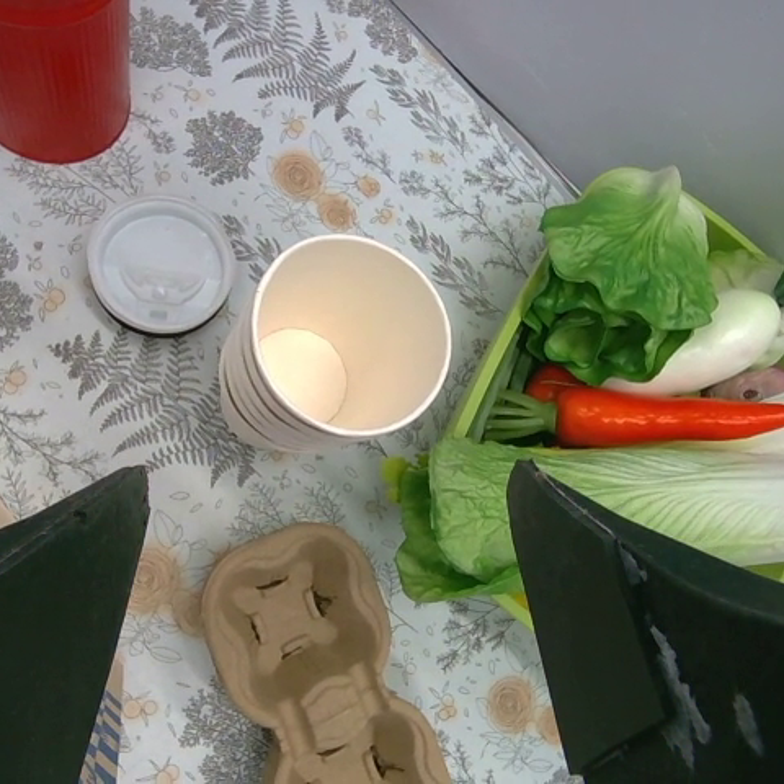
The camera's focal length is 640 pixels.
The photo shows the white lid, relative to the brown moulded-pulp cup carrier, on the left.
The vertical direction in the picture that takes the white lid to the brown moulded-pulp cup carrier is down.
